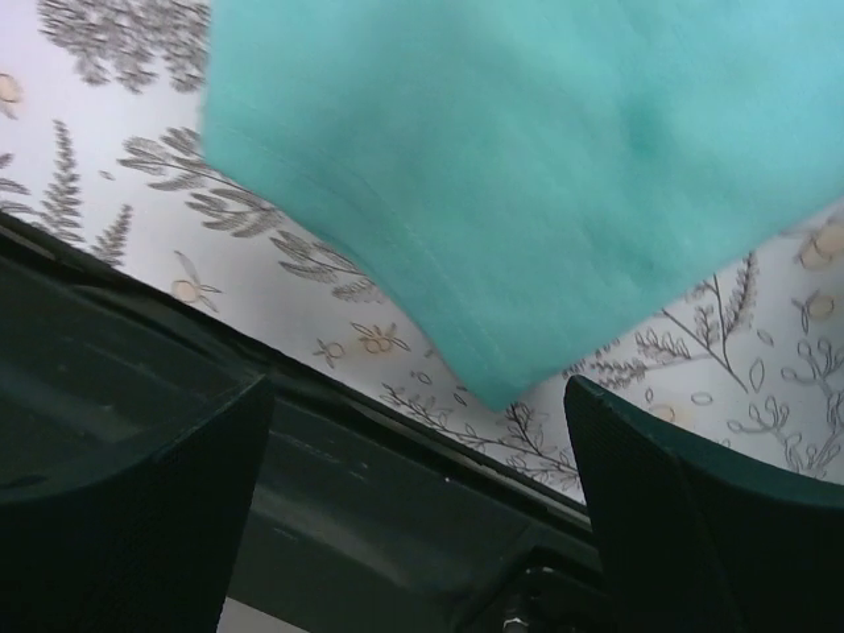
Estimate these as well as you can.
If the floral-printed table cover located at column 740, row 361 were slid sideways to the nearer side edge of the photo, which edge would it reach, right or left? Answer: right
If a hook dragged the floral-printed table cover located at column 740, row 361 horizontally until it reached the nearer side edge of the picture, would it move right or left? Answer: right
